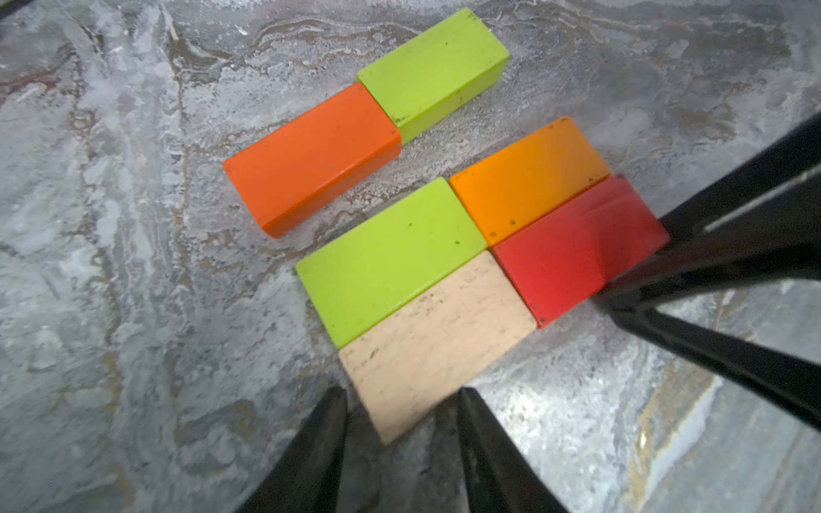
**Question:** Is my hand nearer to the orange block at (297, 169) or to the plain wood block at (451, 332)?
**Answer:** The plain wood block.

**Question:** In the left-right direction, how far is the red block at (560, 260) from the fingers, in inches? Round it. Spell it out.
**Answer:** Right by two inches.

**Question:** Relative move from jaws to the lime green block at (431, 75), in inches? Round it. Spell it out.
**Answer:** Right by zero inches, up by four inches and forward by two inches.

